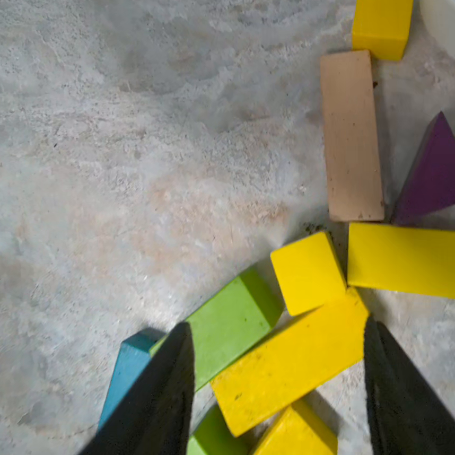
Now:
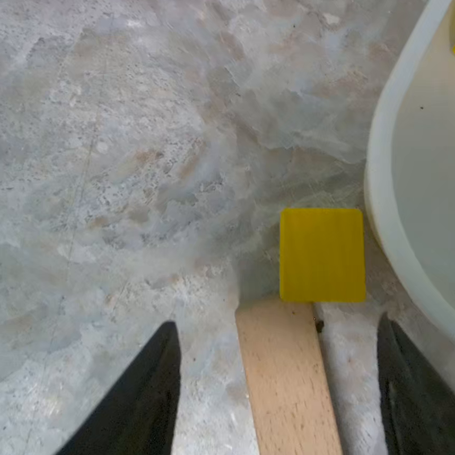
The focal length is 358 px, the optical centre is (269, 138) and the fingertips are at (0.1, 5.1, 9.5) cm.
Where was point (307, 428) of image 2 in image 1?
[357, 126]
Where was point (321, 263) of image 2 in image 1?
[381, 16]
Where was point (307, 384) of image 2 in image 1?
[361, 101]
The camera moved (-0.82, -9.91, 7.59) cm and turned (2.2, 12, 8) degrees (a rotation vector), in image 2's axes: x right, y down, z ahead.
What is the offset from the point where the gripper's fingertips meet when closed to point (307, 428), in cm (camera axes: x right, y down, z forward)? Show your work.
Same point in image 1: (357, 126)
Lens distortion: small
Corrected for the turn = (357, 126) rotated by (-2.2, -12, -8) degrees = (279, 133)
Parallax in y = 133 - 428 = -295 px
Pixels from centre = 133 - 138 = -5 px
Depth = (focal length * move down - pixels from centre * move ahead) / parallax = (358 * (-9.91) - (-5) * 7.59) / (-295) = (-3547.78 - (-37.95)) / (-295) = -3509.83 / (-295) = 11.9 cm
Right of the camera ~ 1.3 cm
Down from the camera ~ 9.0 cm
Offset = (right, down, depth) - fingertips = (1.3, 9.0, 11.9) - (0.1, 5.1, 9.5) = (1.2, 3.9, 2.4) cm
Between the fingers? no
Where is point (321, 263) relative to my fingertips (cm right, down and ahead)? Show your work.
Same point in image 1: (381, 16)
Lens distortion: small, but non-square pixels can throw off triangulation
Depth ~ 12.4 cm
Right of the camera ~ 1.8 cm
Down from the camera ~ 4.0 cm
Offset = (right, down, depth) - fingertips = (1.8, 4.0, 12.4) - (0.1, 5.1, 9.5) = (1.7, -1.1, 2.9) cm
Between the fingers? no
